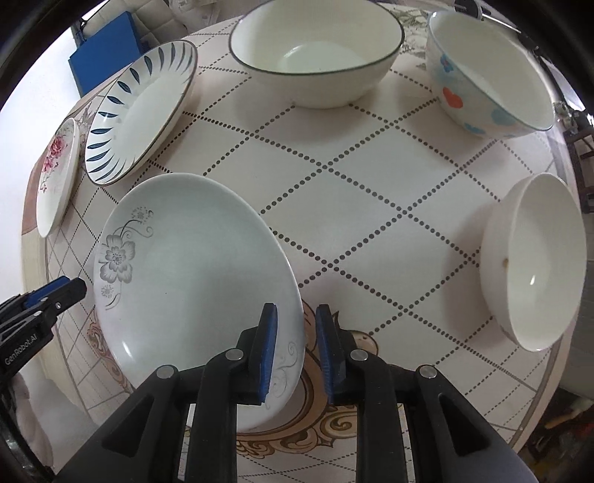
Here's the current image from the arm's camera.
Question: Looking at this photo, what's the depth of the grey-rimmed bowl @ column 316, row 55? Use centimeters.
Answer: 14.5 centimetres

Question: Looking at this photo, what's the depth of the point at column 157, row 300? Use centimeters.
Answer: 17.3 centimetres

Question: Looking at this photo, what's the depth of the point at column 166, row 228? Use centimeters.
Answer: 16.0 centimetres

Question: Looking at this photo, what's the depth of the point at column 454, row 249? Use centimeters.
Answer: 13.4 centimetres

Question: Looking at this photo, what's the depth of the point at column 230, row 197? Use centimeters.
Answer: 12.9 centimetres

Question: Looking at this photo, what's the depth of the point at column 334, row 153? Use centimeters.
Answer: 14.7 centimetres

Question: If I'm looking through this camera, how far away is the point at column 299, row 237? Use centimeters.
Answer: 15.3 centimetres

